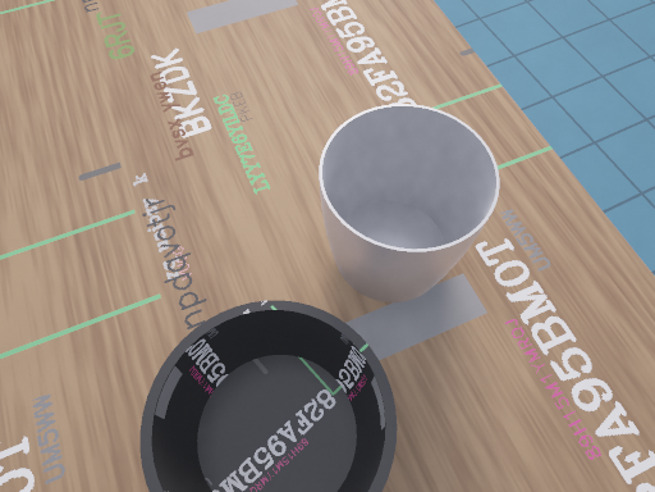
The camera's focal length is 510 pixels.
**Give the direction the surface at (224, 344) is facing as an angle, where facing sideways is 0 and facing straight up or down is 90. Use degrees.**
13 deg

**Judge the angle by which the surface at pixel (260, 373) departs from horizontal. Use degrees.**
0 deg

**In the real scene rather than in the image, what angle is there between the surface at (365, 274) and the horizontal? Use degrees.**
84 deg

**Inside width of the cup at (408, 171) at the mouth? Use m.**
0.08 meters

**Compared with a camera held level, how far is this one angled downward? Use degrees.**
62 deg

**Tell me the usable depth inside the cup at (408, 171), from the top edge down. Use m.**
0.07 meters

